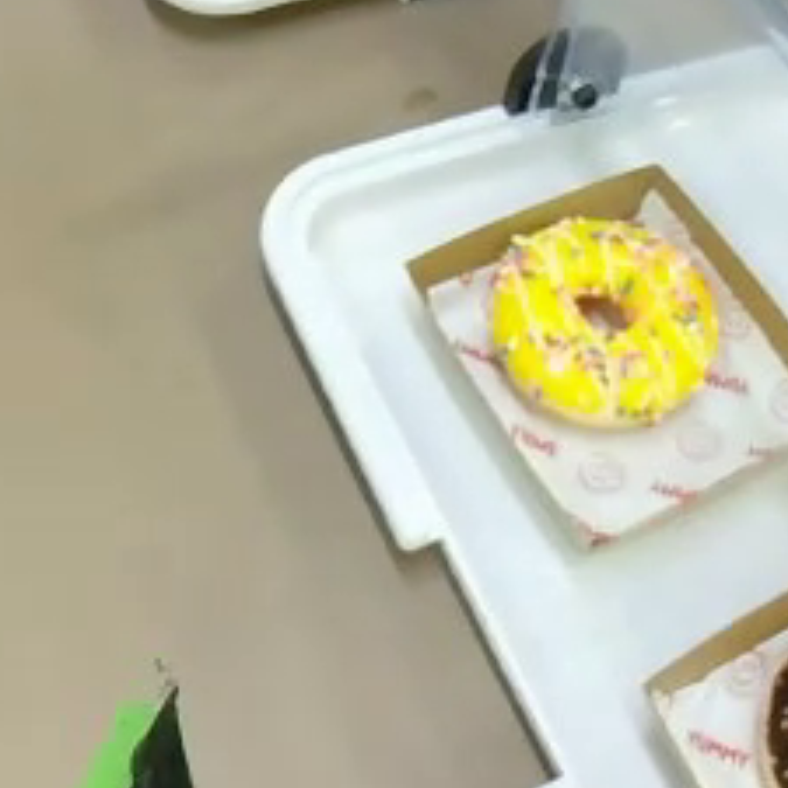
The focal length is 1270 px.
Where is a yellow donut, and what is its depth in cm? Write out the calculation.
Position in the image: (604, 323)
Edges: (495, 322), (716, 322)
Size in pixels = 716 - 495 = 221 px
True size ≈ 9.1 cm
Depth = focal length * true size / size in pixels = 1270 * 9.1 / 221 = 52.3 cm
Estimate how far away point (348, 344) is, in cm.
49.4
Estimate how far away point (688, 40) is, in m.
0.57
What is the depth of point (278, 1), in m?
0.59
